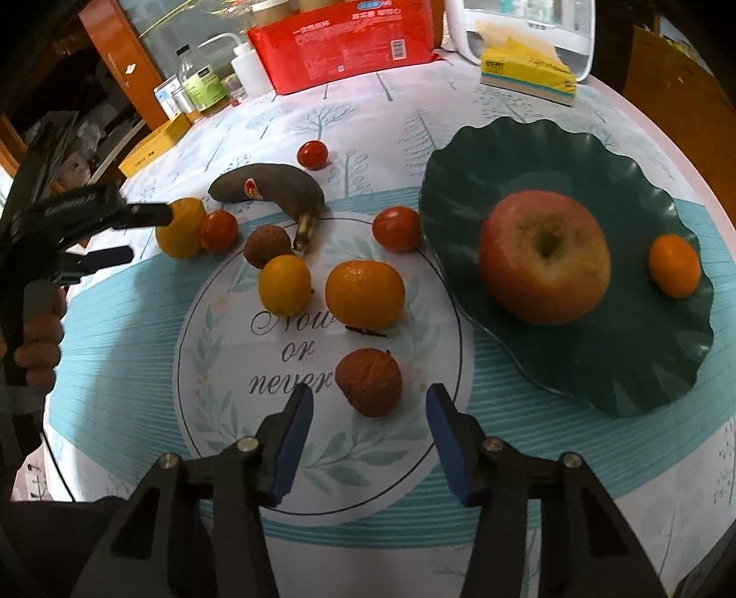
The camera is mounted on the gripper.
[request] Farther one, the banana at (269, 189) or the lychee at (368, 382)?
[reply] The banana.
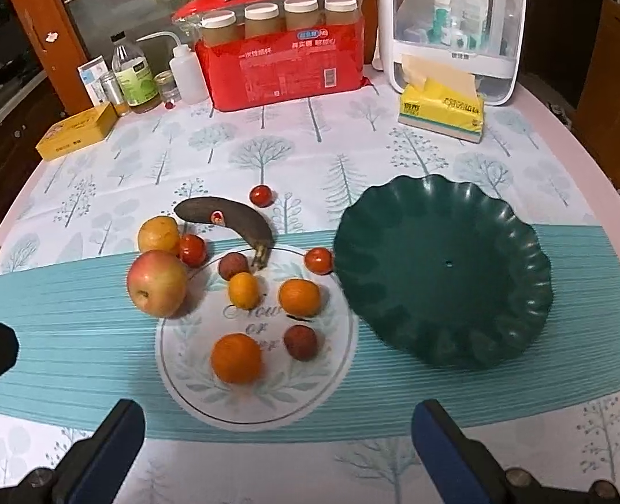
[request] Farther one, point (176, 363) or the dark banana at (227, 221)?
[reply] The dark banana at (227, 221).
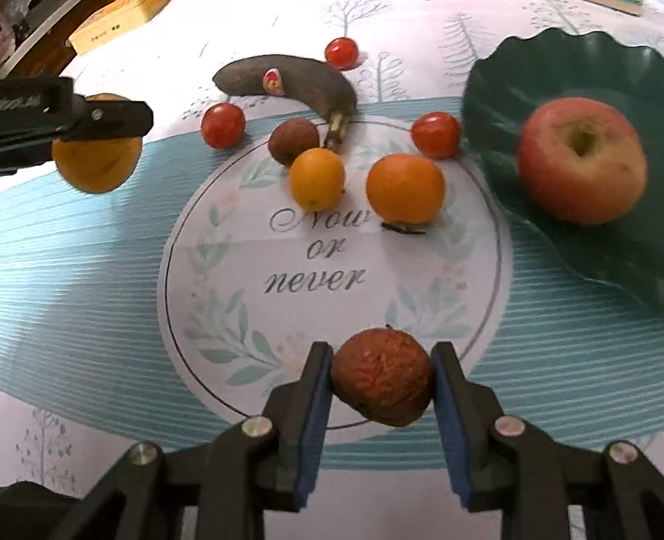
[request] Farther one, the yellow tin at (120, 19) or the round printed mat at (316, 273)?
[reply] The yellow tin.
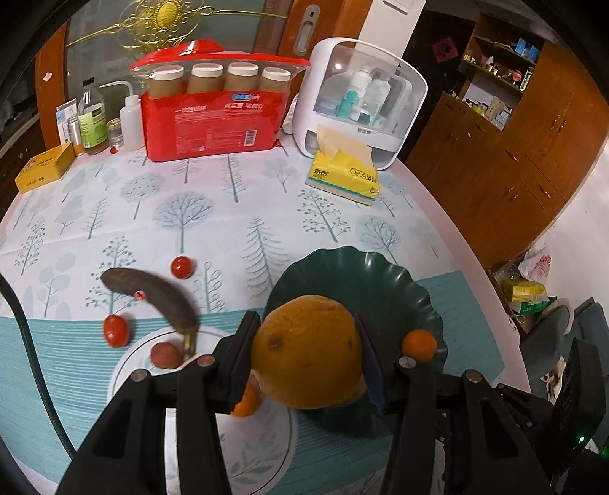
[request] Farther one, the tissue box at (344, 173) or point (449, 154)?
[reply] Point (449, 154).
